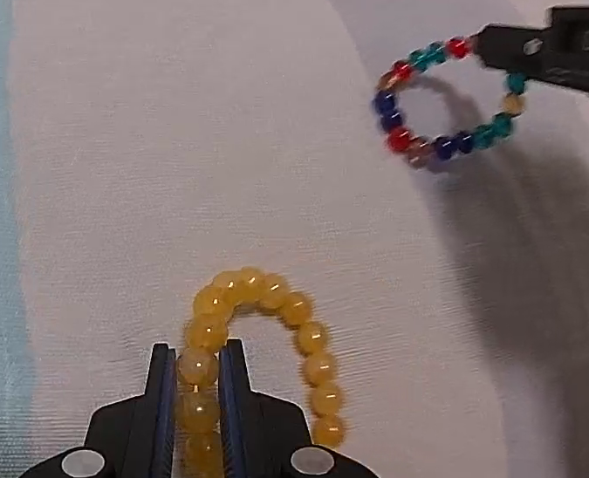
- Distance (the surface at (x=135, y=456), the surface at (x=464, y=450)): 12 centimetres.
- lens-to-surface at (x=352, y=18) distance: 25 centimetres.
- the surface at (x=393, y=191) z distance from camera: 20 centimetres.
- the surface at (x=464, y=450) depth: 16 centimetres.
